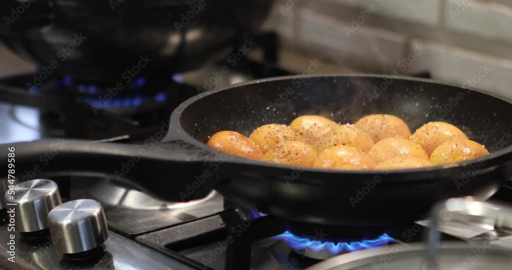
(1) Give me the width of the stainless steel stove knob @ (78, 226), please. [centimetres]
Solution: 4.0 cm.
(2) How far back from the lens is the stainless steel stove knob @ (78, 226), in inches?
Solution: 26.4 in.
